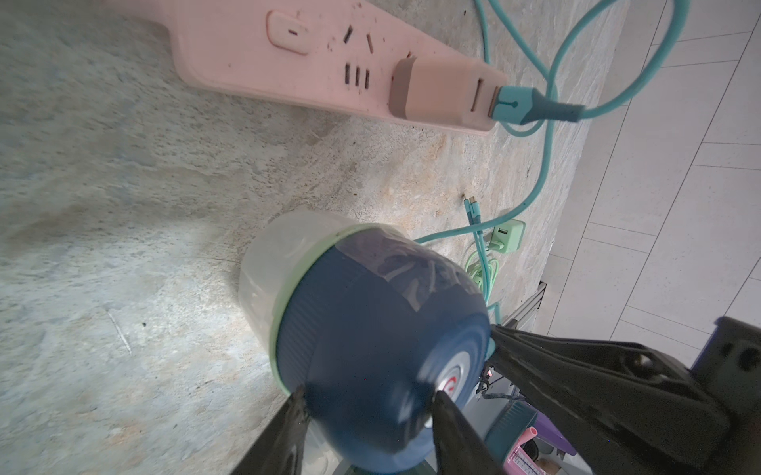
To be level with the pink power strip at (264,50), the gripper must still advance 5.8 cm.
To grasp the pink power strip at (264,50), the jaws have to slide left.
